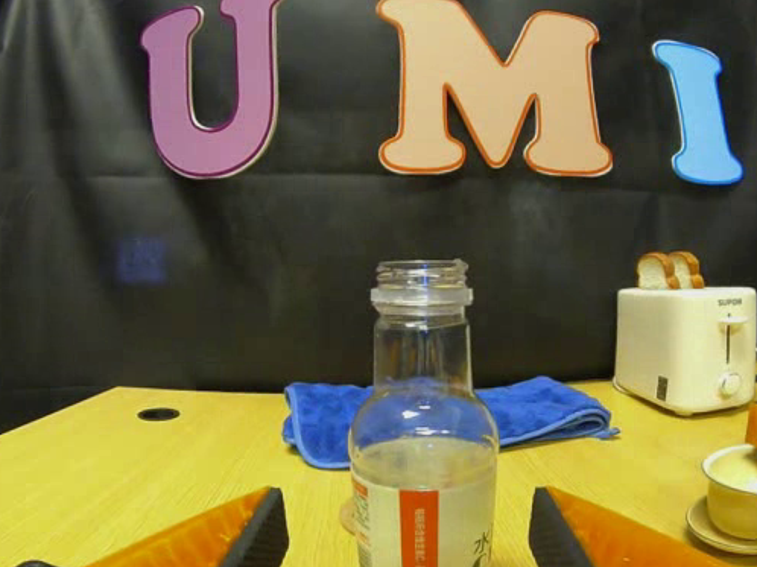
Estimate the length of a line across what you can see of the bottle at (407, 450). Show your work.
Real size ≈ 5.3 cm
Edge pixels: (348, 450), (496, 450)
Apparent size = 496 - 348 = 148 px
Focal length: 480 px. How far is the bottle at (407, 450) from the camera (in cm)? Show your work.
Depth = focal length × real size / apparent size = 480 × 5.3 / 148 = 17.2 cm
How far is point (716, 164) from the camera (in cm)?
64.3
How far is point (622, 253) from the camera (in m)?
0.642
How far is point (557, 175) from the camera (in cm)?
61.7
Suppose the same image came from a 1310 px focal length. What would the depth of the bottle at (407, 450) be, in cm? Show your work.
Depth = focal length × real size / apparent size = 1310 × 5.3 / 148 = 46.9 cm
